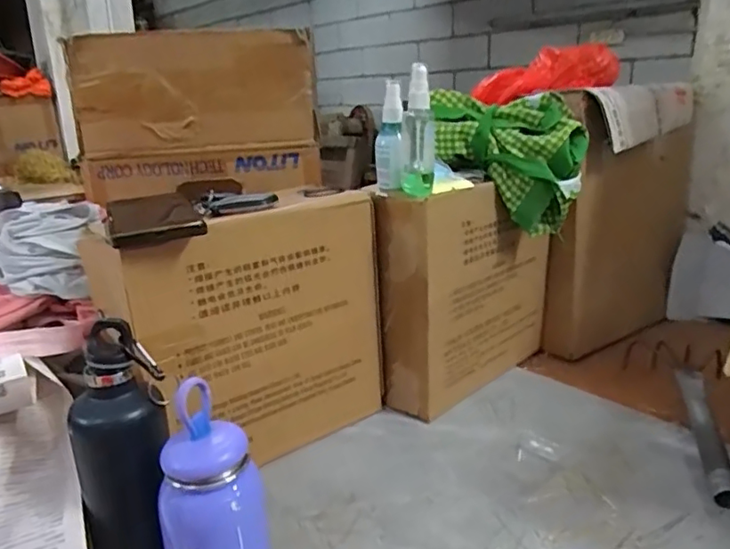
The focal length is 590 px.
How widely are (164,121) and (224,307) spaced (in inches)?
13.65

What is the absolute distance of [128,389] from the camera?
1.459 feet

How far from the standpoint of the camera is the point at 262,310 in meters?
0.61

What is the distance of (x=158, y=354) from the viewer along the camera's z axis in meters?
0.54

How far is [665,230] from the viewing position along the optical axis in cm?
98.0

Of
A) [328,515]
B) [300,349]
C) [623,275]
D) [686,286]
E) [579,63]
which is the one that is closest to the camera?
[328,515]

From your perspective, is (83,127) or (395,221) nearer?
(395,221)

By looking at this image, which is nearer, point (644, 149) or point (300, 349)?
point (300, 349)

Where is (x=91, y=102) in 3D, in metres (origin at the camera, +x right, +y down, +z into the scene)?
(-0.366, -0.230, 0.783)

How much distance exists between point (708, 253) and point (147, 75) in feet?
3.04

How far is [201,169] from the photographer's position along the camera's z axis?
81.7 cm

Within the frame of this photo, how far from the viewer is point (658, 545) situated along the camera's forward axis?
0.51 meters

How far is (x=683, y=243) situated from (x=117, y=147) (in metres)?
0.93

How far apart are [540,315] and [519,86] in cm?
33.9

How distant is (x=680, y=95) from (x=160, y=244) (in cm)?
82.1

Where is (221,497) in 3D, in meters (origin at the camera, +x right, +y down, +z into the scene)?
(-0.099, 0.154, 0.404)

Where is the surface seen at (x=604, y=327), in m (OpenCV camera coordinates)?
(0.371, 0.082, 0.911)

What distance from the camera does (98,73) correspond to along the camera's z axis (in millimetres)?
776

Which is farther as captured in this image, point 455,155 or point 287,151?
point 287,151

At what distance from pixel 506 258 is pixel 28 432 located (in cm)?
57.2

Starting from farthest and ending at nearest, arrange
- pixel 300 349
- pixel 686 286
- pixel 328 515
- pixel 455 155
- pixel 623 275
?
pixel 686 286 → pixel 623 275 → pixel 455 155 → pixel 300 349 → pixel 328 515

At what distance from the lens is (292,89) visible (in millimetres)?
806

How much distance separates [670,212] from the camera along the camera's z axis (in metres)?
0.97
